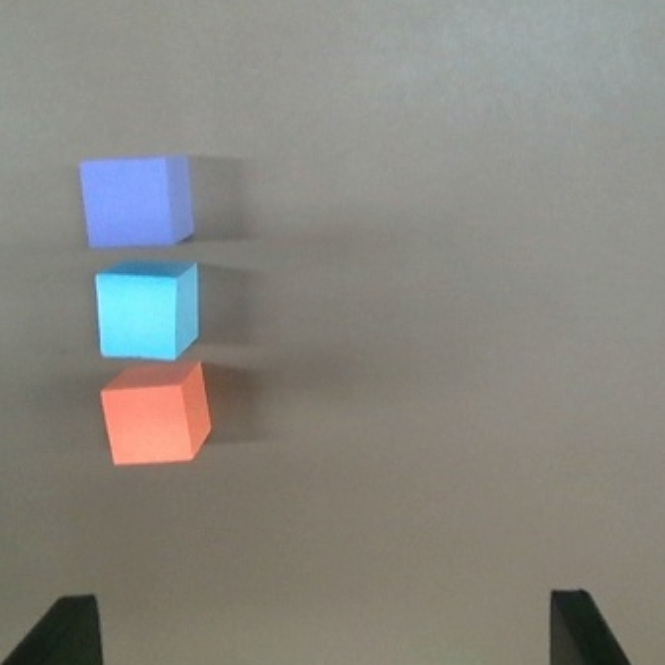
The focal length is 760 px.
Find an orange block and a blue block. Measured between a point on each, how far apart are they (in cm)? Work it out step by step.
Orange block: at (156, 404), depth ≈ 56.5 cm
Blue block: at (138, 197), depth ≈ 51.9 cm
Offset across the image ≈ 14.6 cm
Depth offset = 56.5 - 51.9 = 4.6 cm
Distance = √(offset across the image² + depth offset²) = √(14.6² + 4.6²) = 15.3 cm
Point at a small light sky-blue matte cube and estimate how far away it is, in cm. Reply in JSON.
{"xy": [146, 300], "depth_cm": 54.5}
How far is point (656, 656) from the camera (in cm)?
68.1
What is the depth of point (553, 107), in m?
0.56
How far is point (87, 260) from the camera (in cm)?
59.9
